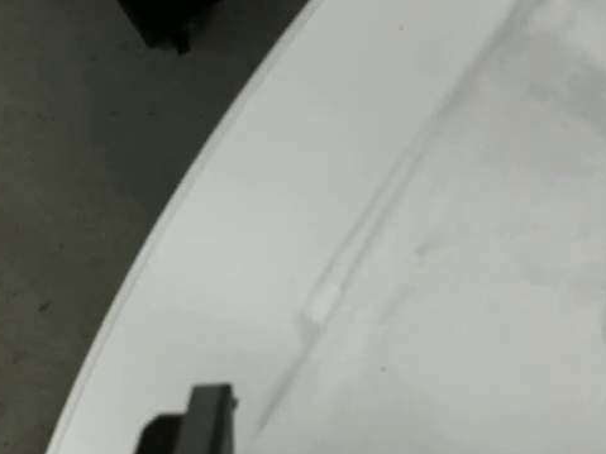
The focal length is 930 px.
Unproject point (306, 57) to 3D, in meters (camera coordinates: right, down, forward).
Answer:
(0.001, -0.040, 0.228)

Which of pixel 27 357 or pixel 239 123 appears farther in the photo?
pixel 27 357

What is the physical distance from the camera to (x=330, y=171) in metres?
0.230

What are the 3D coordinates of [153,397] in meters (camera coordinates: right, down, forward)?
(-0.038, 0.044, 0.234)

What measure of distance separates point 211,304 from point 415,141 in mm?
64

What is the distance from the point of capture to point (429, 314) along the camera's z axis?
0.232m

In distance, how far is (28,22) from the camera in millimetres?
1019

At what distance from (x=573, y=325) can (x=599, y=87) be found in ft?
0.192

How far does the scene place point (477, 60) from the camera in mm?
227

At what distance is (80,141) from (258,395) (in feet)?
2.737

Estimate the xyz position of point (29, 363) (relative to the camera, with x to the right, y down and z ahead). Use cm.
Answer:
(-30.8, 15.5, 104.0)

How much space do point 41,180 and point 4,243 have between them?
82 mm

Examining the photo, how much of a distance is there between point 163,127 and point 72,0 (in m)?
0.162

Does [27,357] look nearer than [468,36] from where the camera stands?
No

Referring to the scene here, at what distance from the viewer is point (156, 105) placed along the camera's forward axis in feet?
3.347

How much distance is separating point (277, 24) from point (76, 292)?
1.200 ft

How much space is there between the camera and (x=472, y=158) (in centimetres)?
22.9

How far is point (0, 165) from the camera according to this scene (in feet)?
3.374

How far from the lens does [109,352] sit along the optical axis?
0.234 m

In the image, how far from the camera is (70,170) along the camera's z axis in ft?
3.367

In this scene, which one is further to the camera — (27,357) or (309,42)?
(27,357)
